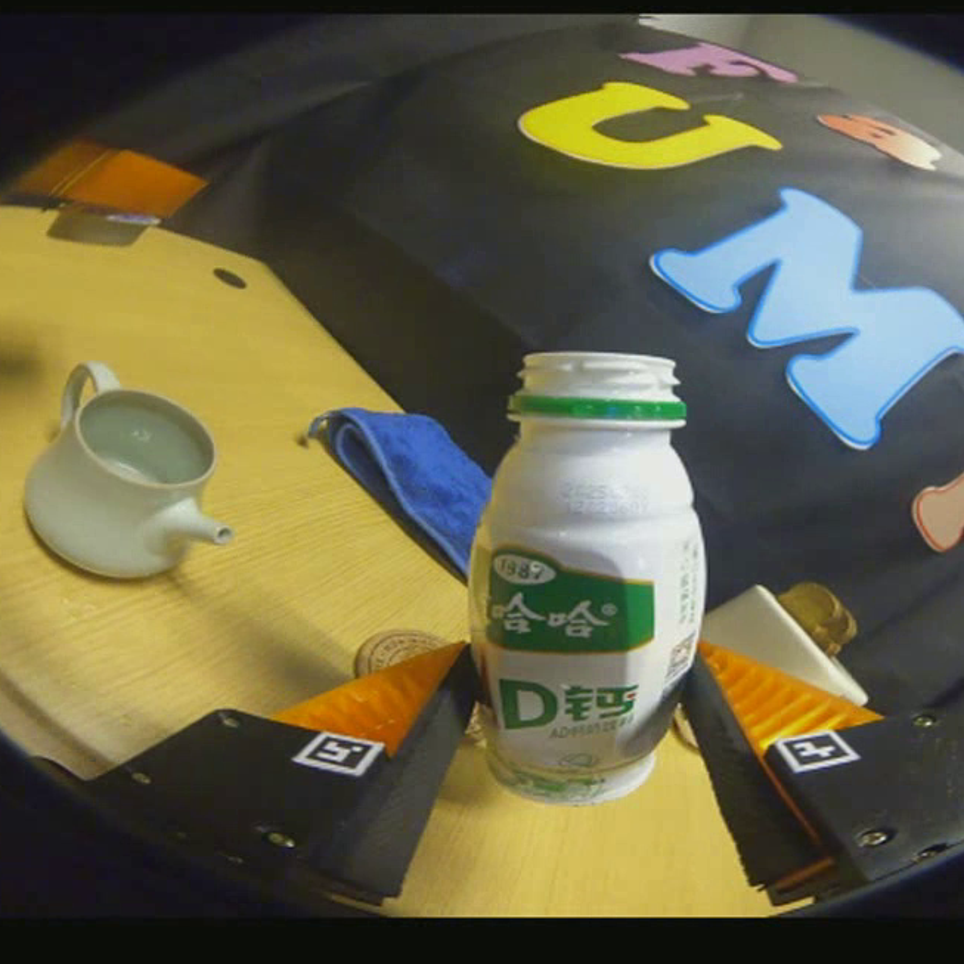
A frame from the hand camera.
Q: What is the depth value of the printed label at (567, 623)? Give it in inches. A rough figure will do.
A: 4 inches
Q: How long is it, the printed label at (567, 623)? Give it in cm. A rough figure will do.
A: 4 centimeters
